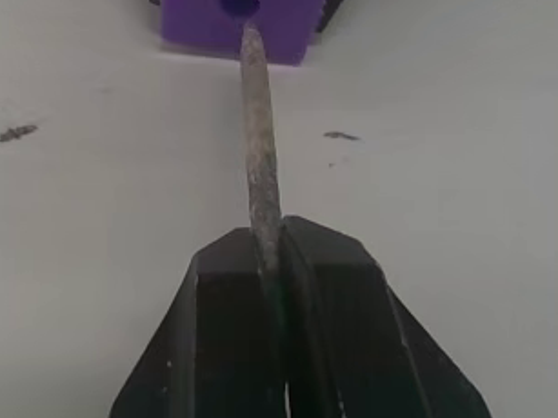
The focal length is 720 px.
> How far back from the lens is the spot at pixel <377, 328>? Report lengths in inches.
2.8 inches
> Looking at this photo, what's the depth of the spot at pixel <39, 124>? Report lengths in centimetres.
13.2 centimetres
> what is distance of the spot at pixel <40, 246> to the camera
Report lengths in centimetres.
12.0 centimetres
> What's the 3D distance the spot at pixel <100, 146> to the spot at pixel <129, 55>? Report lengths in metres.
0.022 metres
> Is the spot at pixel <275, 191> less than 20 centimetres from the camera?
yes
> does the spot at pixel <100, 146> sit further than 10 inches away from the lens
no
